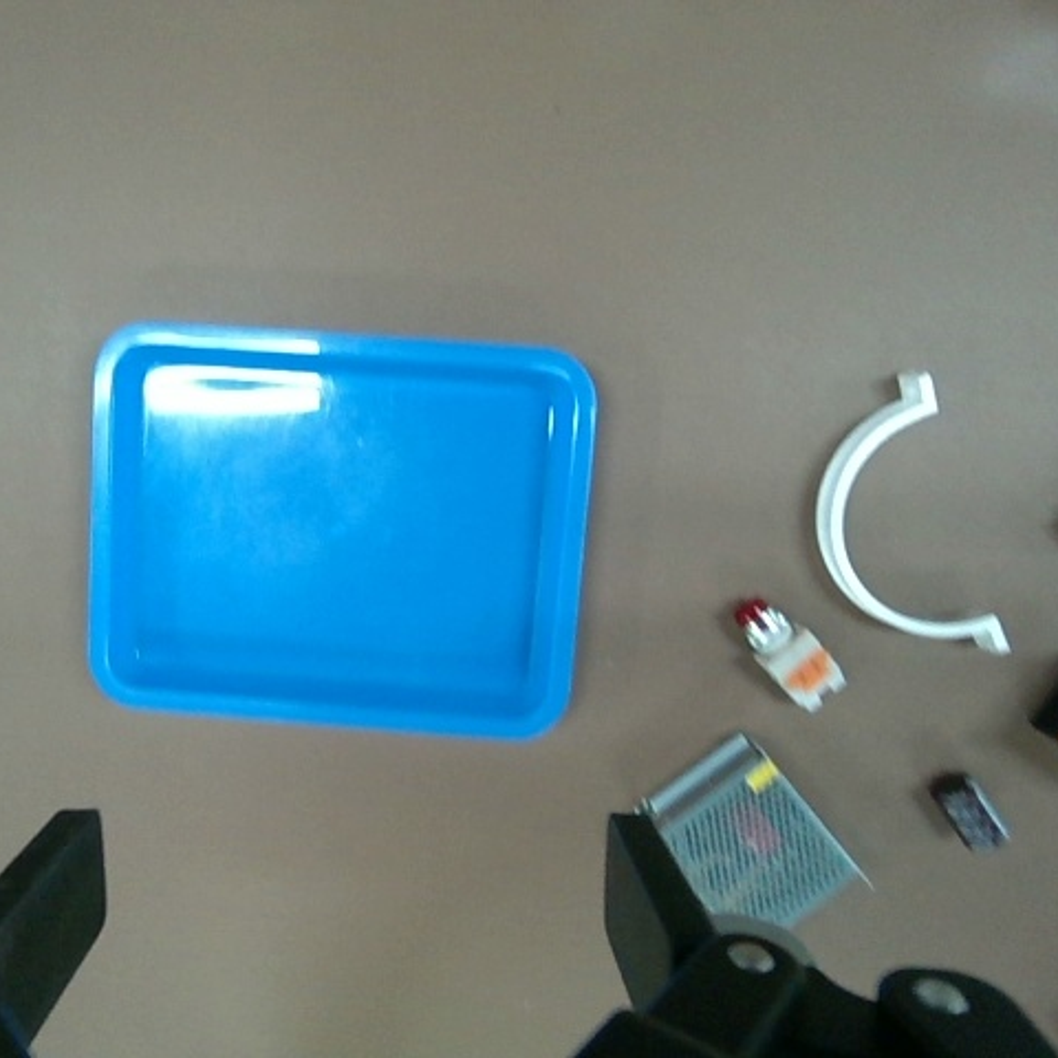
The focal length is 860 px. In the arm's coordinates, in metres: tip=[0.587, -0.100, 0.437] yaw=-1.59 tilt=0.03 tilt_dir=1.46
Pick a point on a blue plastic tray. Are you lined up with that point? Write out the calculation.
Blue plastic tray: pixel (340, 519)
Where the gripper would land: (415, 573)
Offset right in the picture: about -0.053 m
Offset up in the picture: about 0.039 m
Picture right, in the arm's axes = (cos(yaw), sin(yaw)) = (cos(-1.59), sin(-1.59)) = (-0.019, -1.000)
Picture up, in the arm's axes = (-sin(yaw), cos(yaw)) = (1.000, -0.019)
Move = offset right * picture right + offset up * picture up = -0.053 * (-0.019, -1.000) + 0.039 * (1.000, -0.019) = (0.040, 0.052) m
Target = tip + move = (0.587, -0.100) + (0.040, 0.052) = (0.627, -0.048) m
Distance to move = sqrt(0.040^2 + 0.052^2) = 0.066 m
Lined up (within 0.02 m)? 0.066 >= 0.02, so no
